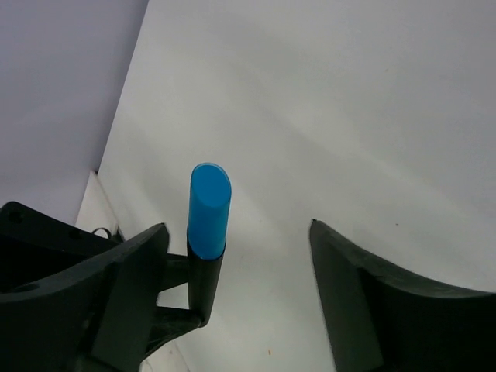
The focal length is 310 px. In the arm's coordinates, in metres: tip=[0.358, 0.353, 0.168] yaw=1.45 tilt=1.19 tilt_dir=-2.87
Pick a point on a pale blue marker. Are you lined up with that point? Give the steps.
Pale blue marker: pixel (211, 184)
Where the gripper would land, going straight down: (238, 227)
Offset right in the image ≈ 0.017 m, after correcting for the viewing angle (in raw pixels, the point is left of the landing spot)
Offset up in the image ≈ 0.016 m
Image right, in the arm's axes = (cos(yaw), sin(yaw)) = (cos(1.45), sin(1.45)) = (0.121, 0.993)
Image up, in the arm's axes = (-sin(yaw), cos(yaw)) = (-0.993, 0.121)
Move = offset right * image right + offset up * image up = 0.017 * (0.121, 0.993) + 0.016 * (-0.993, 0.121) = (-0.014, 0.019) m
New position = tip + move = (0.358, 0.353) + (-0.014, 0.019) = (0.344, 0.372) m
Length of the move = sqrt((-0.014)^2 + 0.019^2) = 0.024 m
Lined up (within 0.02 m)? 0.024 >= 0.02, so no
